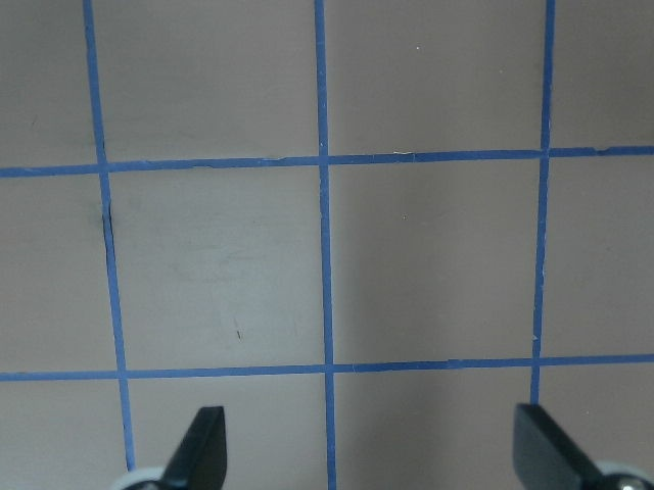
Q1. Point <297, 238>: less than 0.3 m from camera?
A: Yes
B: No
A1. B

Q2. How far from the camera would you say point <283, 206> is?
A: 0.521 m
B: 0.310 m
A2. A

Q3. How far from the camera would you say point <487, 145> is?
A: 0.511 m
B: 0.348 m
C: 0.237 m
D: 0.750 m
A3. A

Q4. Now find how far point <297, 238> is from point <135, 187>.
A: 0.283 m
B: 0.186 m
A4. B

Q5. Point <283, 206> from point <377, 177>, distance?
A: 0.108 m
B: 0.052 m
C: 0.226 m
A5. A

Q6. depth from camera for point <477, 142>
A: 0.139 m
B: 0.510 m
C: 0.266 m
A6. B

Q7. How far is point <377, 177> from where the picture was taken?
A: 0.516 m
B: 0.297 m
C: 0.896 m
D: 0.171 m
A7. A

